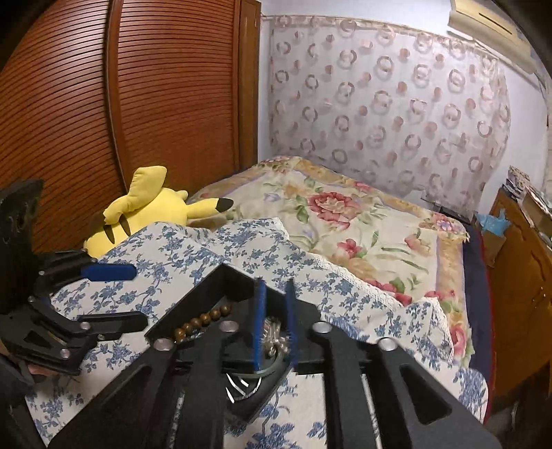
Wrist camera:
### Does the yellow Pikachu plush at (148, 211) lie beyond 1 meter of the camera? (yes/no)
no

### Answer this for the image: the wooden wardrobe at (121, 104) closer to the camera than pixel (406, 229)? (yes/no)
yes

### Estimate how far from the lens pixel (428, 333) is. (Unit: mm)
approximately 423 millimeters

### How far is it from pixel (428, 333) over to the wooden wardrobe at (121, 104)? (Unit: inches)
approximately 49.7 inches

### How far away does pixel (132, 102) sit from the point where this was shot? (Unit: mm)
approximately 569 millimeters

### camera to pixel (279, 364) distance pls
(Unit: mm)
approximately 192 millimeters

